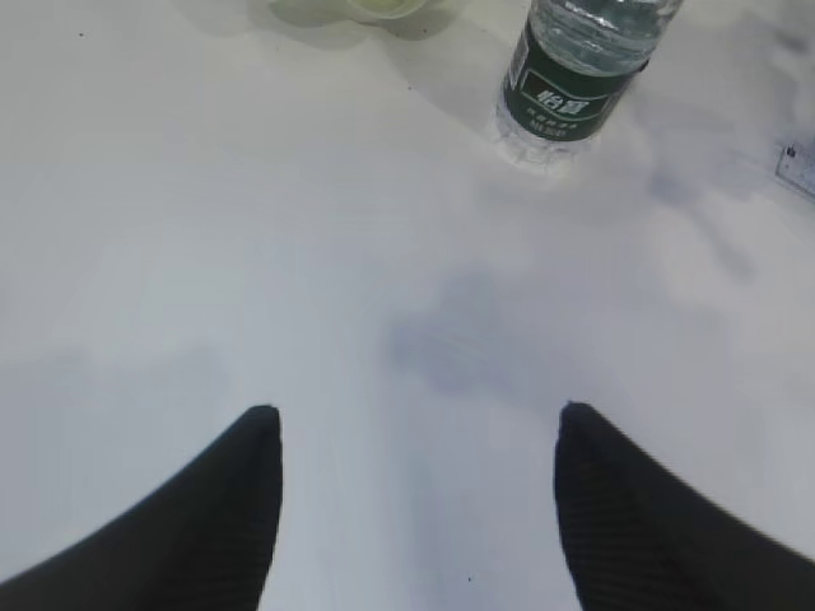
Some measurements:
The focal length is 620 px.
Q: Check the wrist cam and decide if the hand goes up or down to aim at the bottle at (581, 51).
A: up
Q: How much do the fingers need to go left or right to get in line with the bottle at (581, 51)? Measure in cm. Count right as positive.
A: +7.1
